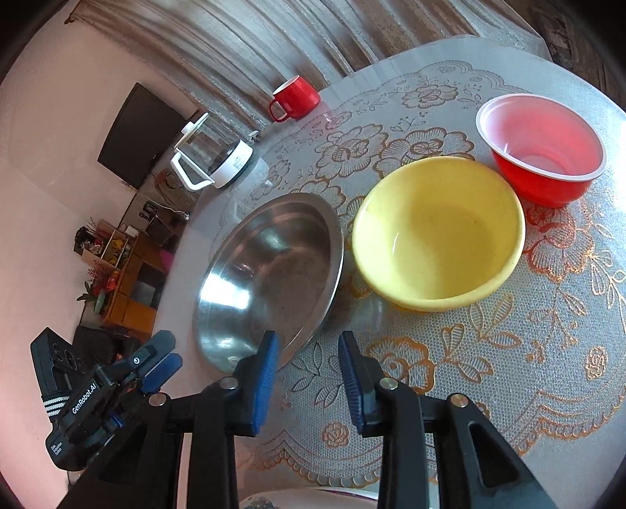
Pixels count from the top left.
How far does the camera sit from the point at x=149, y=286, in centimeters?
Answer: I'd say 276.0 cm.
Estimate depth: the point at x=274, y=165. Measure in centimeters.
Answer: 41.5 cm.
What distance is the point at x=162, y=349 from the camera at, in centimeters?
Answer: 15.9 cm or so.
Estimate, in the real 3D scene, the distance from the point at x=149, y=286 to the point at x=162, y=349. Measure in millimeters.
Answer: About 3299 mm, straight-line.
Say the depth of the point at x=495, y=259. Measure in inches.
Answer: About 4.8 in.
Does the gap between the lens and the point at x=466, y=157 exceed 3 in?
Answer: yep
